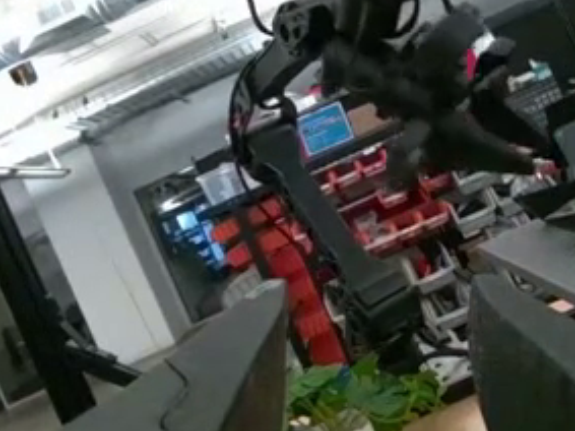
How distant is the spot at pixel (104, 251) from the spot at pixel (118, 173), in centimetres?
59.8
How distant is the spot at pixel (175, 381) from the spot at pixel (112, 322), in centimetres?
505.4
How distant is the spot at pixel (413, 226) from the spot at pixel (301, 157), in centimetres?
148.9
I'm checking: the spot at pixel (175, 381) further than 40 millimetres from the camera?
yes
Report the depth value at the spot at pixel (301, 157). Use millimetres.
816
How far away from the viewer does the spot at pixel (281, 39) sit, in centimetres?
66.2
